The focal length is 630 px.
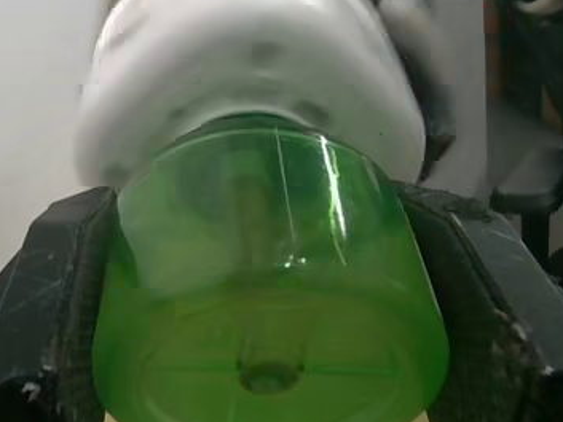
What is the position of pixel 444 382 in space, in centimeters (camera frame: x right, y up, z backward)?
(2.0, -2.1, -8.3)

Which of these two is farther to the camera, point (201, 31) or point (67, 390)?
point (201, 31)

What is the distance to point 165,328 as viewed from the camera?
2.87 inches

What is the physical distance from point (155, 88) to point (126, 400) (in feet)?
0.152

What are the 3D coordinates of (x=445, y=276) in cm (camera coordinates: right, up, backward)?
(2.0, -0.8, -8.2)

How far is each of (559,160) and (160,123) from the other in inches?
38.18

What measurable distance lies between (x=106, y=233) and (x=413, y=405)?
0.045 m

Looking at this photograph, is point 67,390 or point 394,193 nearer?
point 67,390

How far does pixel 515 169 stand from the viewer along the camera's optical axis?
3.165ft

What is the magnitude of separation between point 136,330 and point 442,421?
4.2cm

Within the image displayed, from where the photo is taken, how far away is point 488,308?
72 mm

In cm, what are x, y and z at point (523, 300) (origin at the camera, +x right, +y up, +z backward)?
(2.5, -0.9, -7.0)

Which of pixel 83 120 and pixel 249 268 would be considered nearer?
pixel 249 268

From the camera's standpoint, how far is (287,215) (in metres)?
0.076

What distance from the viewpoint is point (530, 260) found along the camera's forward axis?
0.252ft

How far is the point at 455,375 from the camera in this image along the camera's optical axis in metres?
0.081

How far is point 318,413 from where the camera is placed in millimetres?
86

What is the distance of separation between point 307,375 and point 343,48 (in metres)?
0.051

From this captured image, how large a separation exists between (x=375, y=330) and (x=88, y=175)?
53mm

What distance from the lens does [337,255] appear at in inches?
2.90

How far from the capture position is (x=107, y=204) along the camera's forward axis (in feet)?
0.284
